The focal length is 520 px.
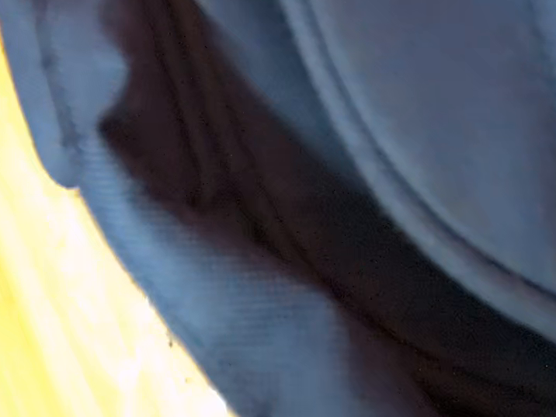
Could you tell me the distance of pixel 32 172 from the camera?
0.203 m

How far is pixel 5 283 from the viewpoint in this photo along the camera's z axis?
0.210m

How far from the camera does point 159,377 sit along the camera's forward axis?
173 millimetres

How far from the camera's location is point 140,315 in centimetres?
17.6

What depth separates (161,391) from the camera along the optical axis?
0.172 metres

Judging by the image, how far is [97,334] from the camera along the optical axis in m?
0.186

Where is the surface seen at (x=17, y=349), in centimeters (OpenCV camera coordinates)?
(-10.6, 5.4, 20.7)

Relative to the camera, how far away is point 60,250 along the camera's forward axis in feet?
0.639

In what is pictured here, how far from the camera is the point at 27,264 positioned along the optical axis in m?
0.204

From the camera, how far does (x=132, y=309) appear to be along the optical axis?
7.00 inches
